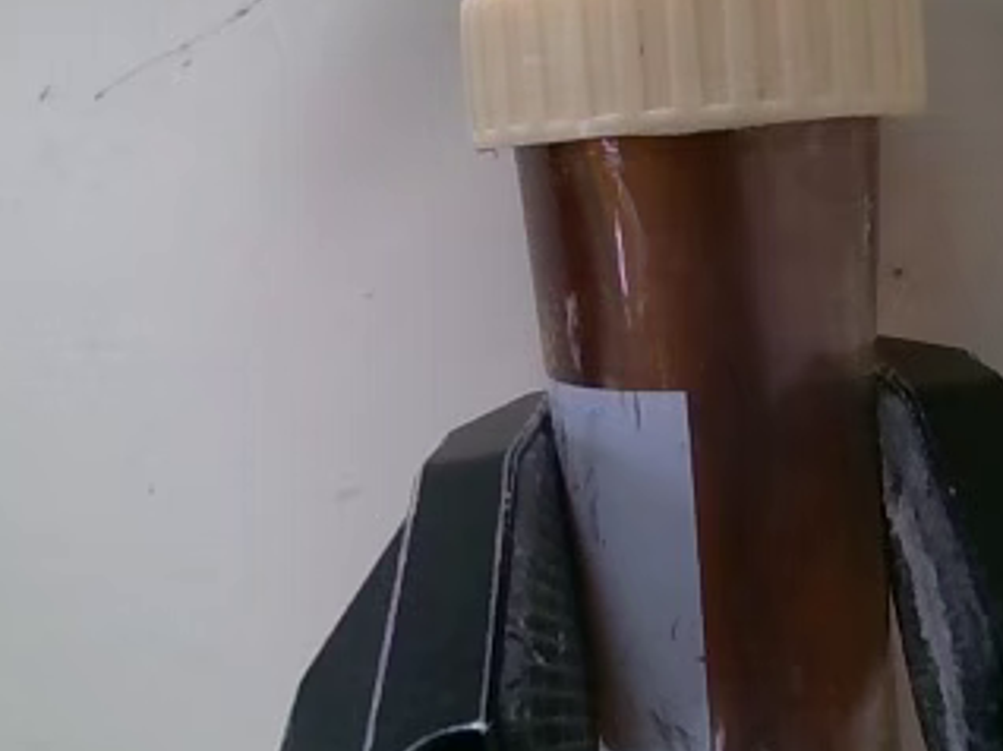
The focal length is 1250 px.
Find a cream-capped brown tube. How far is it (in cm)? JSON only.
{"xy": [692, 93], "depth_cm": 7.8}
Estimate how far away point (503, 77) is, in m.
0.085
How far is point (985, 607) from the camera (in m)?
0.069
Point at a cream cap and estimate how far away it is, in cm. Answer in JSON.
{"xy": [711, 33], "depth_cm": 7.8}
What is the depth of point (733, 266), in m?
0.083
